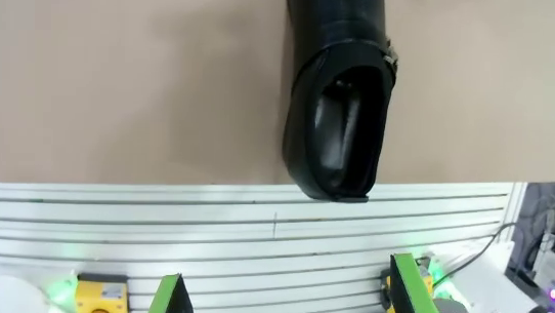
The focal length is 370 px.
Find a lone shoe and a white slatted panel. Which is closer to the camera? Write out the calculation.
Lone shoe: at (337, 69), depth: about 24.1 cm
White slatted panel: at (208, 233), depth: about 50.9 cm
Depths: 24.1 < 50.9
Closer: lone shoe
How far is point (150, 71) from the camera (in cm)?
29.2
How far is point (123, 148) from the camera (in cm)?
30.6
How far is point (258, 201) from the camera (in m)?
0.513
